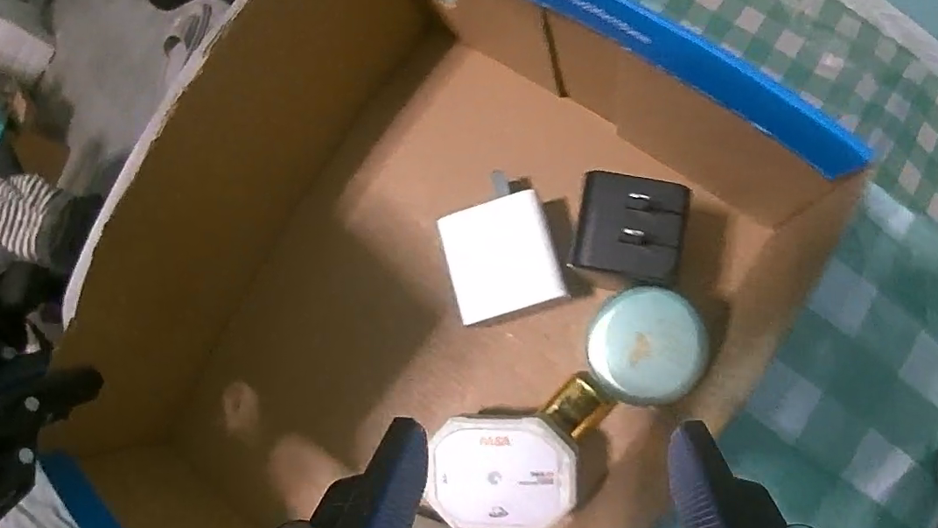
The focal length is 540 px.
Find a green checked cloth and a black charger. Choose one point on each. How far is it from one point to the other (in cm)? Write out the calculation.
Green checked cloth: pixel (906, 352), depth ~ 23.3 cm
Black charger: pixel (629, 234), depth ~ 18.9 cm
Offset in the image plane ~ 16.5 cm
Depth offset = 23.3 - 18.9 = 4.4 cm
Distance = sqrt(offset in the image plane**2 + depth offset**2) = sqrt(16.5**2 + 4.4**2) = 17.1 cm
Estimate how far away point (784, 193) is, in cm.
19.8
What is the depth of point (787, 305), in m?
0.15
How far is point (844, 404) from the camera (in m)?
0.24
